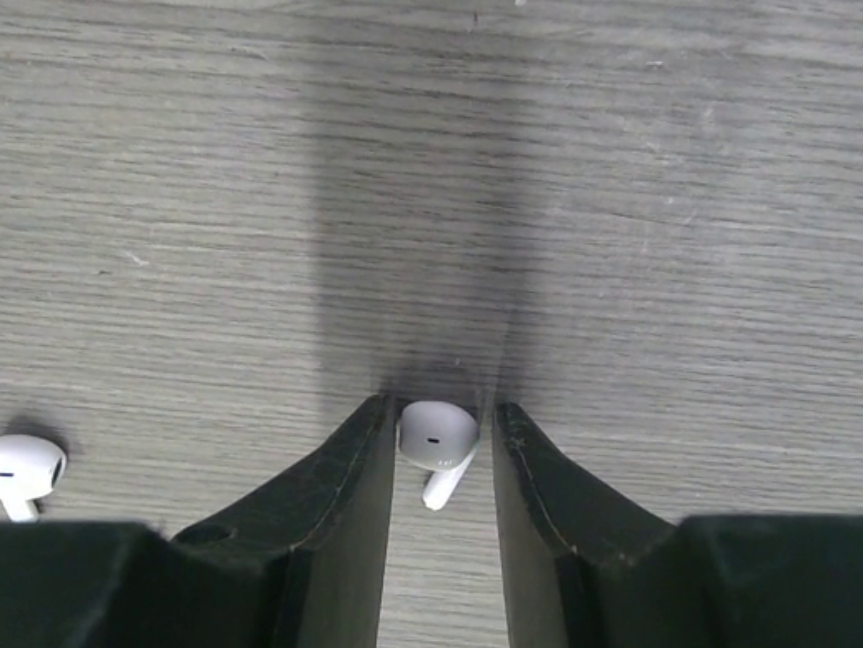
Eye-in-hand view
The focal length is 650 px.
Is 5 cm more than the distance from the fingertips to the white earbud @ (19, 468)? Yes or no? No.
